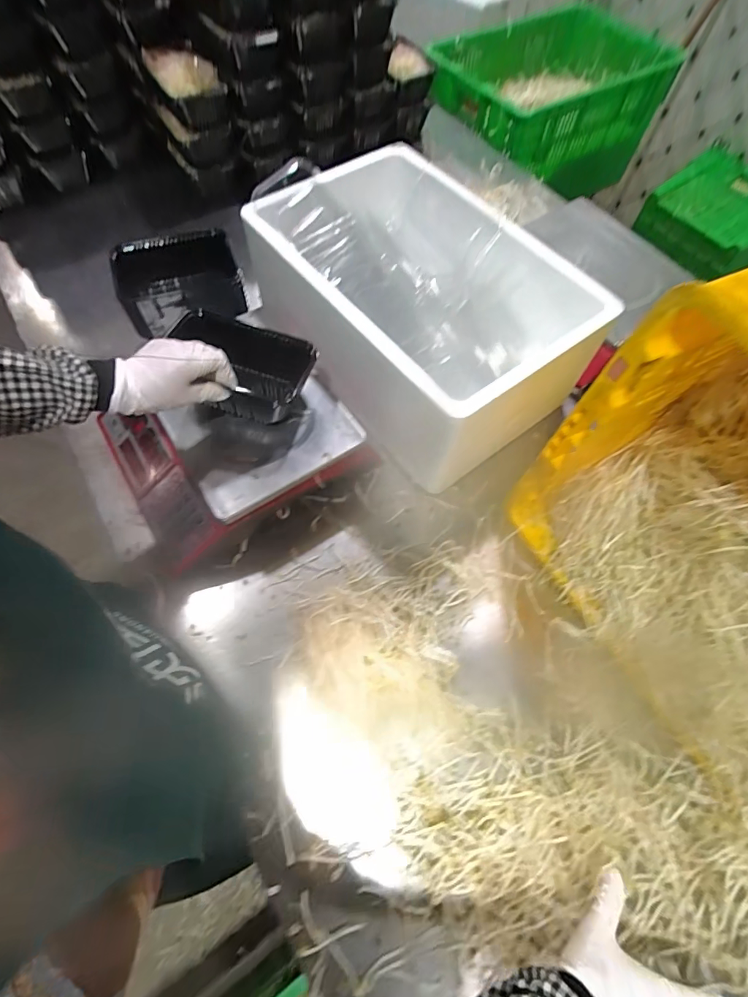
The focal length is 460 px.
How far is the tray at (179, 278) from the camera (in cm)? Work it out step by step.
Endpoints: (116, 297), (237, 265)
Actual span ≈ 19.7 cm
Span in pixels = √((237 - 116)² + (297 - 265)²) = 125 px
Distance from the camera = focal length · actual span / span in pixels = 460 · 19.7 / 125 = 72.5 cm
